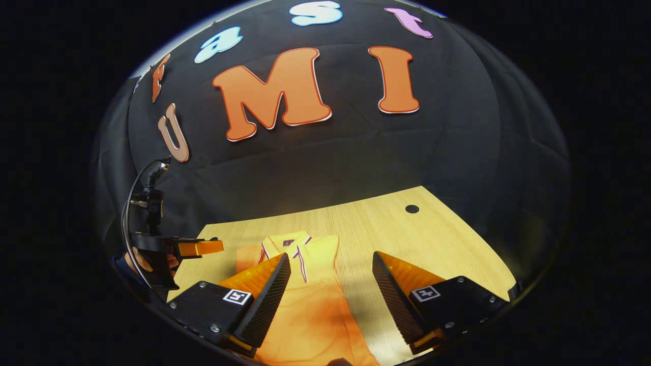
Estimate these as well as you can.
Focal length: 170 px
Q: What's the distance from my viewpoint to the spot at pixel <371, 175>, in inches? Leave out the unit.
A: 23.3
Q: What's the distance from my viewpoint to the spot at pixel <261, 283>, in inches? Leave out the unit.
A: 3.5
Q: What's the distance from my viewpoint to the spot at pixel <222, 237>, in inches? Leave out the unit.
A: 21.7
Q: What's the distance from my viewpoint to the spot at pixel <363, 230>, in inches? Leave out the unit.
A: 19.5
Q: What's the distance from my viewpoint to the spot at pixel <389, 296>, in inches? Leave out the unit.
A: 3.4
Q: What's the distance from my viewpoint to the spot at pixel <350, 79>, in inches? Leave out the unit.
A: 14.6
